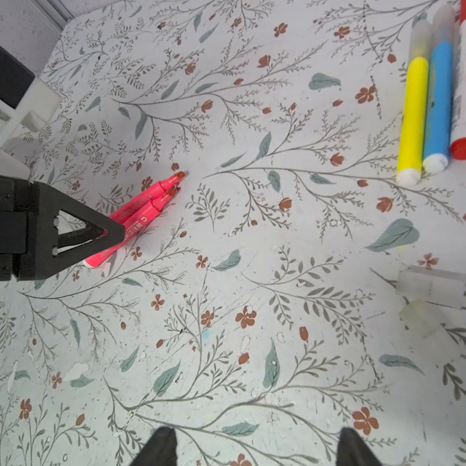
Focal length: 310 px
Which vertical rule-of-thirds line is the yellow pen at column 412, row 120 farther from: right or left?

left

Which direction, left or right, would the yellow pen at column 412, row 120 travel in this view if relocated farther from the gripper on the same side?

right

